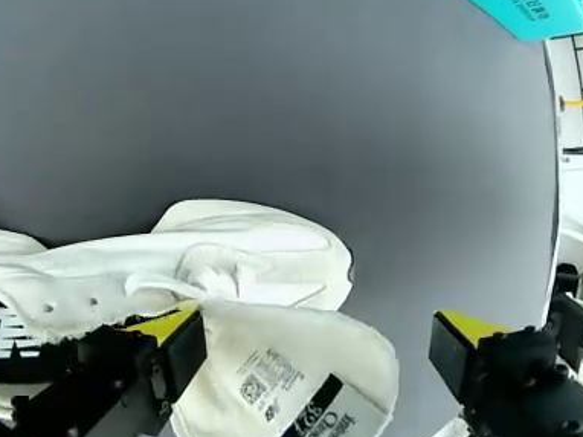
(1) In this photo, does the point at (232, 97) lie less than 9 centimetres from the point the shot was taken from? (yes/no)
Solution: No.
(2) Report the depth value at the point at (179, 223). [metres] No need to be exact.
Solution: About 0.19 metres.
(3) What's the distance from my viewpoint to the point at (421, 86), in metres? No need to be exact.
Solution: About 0.29 metres.
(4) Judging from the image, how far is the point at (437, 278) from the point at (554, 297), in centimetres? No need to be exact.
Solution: About 206 centimetres.
